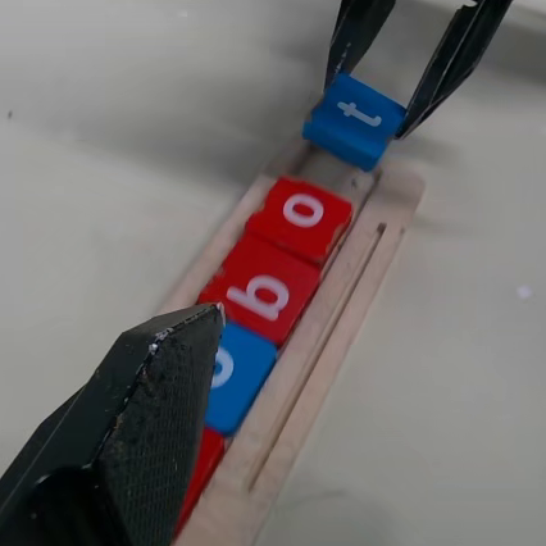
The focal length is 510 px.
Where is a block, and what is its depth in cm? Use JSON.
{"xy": [355, 122], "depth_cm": 19.2}
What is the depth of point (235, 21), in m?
0.232
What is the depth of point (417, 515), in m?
0.144
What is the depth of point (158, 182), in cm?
18.2
